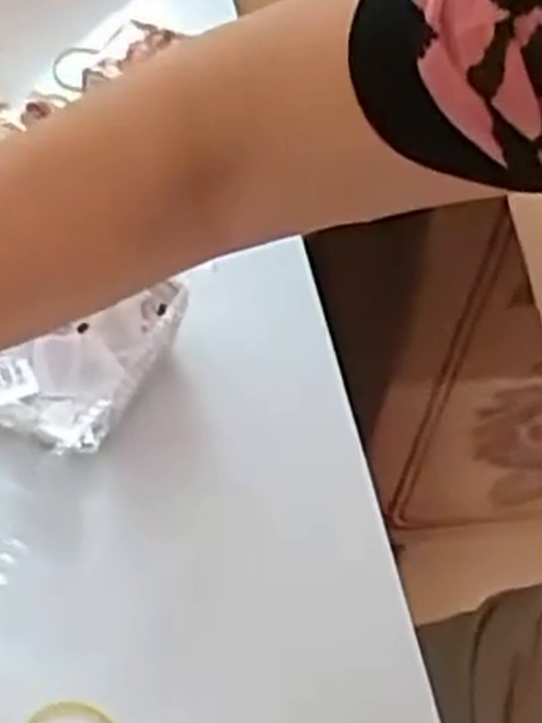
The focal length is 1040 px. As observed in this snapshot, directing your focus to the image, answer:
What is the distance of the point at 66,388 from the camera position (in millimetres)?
488

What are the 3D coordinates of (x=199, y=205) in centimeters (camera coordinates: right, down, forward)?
(-2.4, -5.1, 33.8)

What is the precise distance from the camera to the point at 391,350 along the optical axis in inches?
27.90

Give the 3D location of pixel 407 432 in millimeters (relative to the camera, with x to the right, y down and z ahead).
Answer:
(96, 51, 776)

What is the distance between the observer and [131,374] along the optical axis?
1.607ft

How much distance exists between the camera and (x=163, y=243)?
347 millimetres

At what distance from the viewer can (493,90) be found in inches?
10.45

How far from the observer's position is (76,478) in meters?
0.469

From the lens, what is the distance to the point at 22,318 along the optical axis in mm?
358

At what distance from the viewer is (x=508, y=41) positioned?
257 mm

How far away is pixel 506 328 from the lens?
713mm
